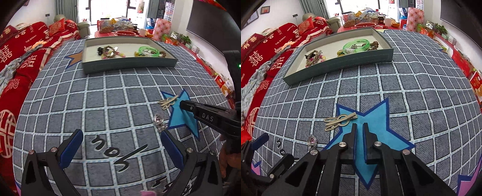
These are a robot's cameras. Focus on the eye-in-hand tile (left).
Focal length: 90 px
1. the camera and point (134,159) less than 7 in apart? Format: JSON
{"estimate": true}
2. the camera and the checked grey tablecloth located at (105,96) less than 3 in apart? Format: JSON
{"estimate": false}
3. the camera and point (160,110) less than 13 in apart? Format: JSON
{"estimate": true}
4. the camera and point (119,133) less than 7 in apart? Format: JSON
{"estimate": true}
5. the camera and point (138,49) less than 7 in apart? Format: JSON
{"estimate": false}
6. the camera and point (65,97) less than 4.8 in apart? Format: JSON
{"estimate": false}
